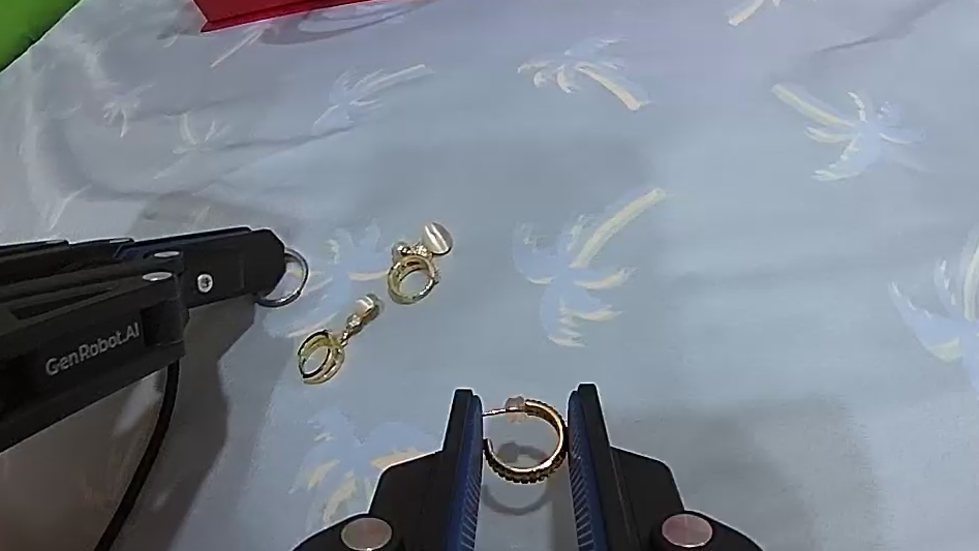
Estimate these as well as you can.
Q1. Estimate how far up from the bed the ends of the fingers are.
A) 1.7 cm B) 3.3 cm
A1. A)

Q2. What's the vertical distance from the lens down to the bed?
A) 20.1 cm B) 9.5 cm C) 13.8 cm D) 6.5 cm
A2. C)

